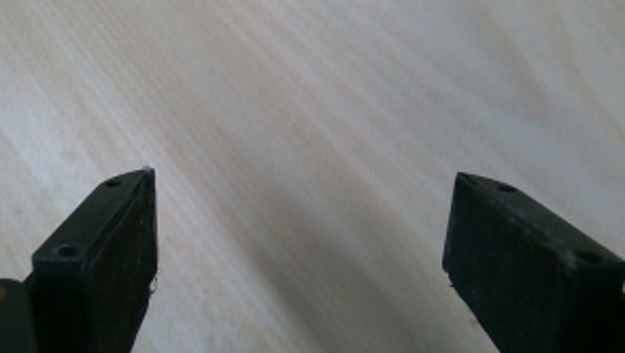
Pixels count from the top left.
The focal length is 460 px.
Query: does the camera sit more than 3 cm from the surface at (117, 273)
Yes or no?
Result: Yes.
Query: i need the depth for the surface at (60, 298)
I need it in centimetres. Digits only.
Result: 6.2
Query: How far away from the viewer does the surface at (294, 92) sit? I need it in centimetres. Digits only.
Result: 14.4
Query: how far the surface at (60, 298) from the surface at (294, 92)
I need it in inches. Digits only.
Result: 3.8
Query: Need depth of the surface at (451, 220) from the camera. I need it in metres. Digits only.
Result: 0.104
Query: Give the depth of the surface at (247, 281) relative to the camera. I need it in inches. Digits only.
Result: 5.4
